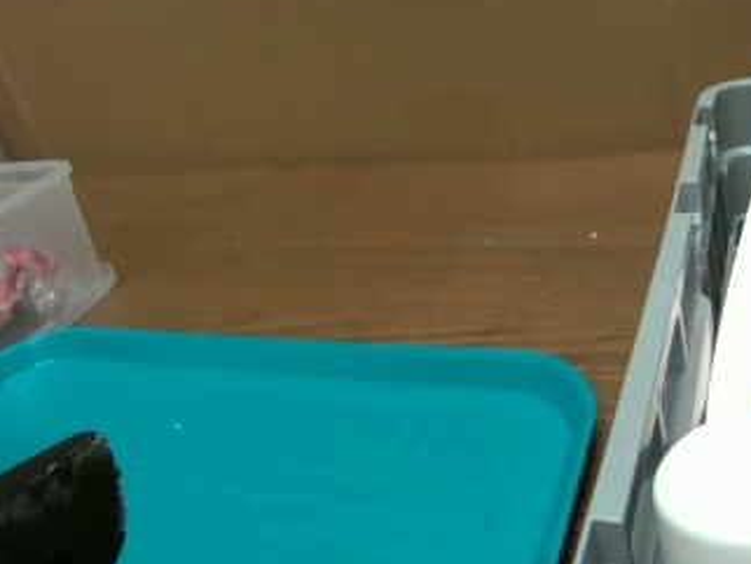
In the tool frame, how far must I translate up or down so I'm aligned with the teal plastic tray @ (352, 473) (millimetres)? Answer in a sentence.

For the arm to point straight at the teal plastic tray @ (352, 473), its up/down shift in the gripper's own frame is 196 millimetres down.

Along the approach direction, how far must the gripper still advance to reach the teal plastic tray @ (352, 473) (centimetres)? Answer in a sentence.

Along where the gripper points, the separation between its tips and the teal plastic tray @ (352, 473) is 20.1 centimetres.

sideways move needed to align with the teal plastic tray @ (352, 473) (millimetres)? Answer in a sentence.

The TCP must translate sideways to align with the teal plastic tray @ (352, 473), by 61 millimetres left.

